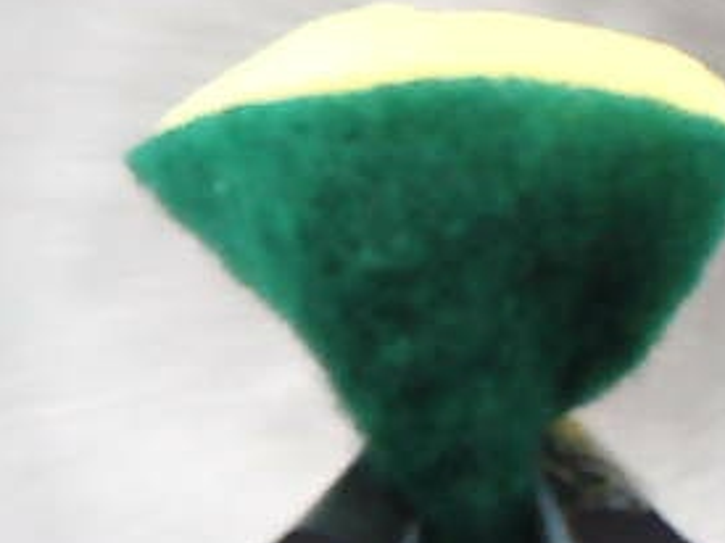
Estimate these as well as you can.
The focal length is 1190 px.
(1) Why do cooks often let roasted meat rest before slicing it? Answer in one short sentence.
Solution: Resting helps the meat keep its juices when it is cut.
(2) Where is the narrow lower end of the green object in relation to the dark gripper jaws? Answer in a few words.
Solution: Between the gripper jaws
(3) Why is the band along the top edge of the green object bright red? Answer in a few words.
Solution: It's pale yellow, not red.
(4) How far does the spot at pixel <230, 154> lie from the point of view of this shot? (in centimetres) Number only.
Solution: 11.0
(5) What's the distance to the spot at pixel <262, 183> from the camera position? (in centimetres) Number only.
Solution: 10.7
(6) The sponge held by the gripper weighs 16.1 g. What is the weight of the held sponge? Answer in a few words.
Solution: 16.1 g
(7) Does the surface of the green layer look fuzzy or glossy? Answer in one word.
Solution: Fuzzy
